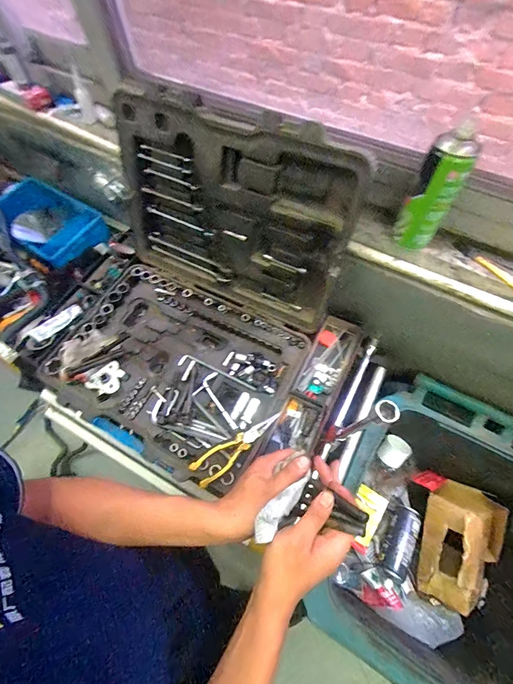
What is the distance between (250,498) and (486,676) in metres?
0.639

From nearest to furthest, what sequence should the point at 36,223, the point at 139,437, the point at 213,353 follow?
the point at 139,437, the point at 213,353, the point at 36,223

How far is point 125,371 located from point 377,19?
160.9 cm

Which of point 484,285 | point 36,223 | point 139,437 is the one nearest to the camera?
point 484,285

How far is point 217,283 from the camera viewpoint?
0.748 m

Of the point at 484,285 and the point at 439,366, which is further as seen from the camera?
the point at 439,366

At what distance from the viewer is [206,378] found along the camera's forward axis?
65.1 centimetres

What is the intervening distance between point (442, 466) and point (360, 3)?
1647mm

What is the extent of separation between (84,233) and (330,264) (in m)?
0.713

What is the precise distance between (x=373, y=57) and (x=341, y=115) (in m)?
0.277

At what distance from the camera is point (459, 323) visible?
0.658 meters

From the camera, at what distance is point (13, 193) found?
96.1cm

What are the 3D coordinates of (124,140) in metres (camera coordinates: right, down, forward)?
(-0.274, -0.420, 0.659)

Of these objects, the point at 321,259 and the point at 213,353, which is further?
the point at 213,353

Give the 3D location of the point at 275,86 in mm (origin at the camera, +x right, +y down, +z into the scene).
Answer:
(100, -1317, 1632)

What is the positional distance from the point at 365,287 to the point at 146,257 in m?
0.524

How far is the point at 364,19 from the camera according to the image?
1237mm

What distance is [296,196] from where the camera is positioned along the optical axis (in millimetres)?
566

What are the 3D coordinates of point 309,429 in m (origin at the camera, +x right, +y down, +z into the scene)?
(0.106, 0.173, 0.629)

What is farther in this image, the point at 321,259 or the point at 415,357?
the point at 415,357

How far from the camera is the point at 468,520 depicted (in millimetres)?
695

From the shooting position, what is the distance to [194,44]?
159.8 cm

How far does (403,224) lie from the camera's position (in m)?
0.520
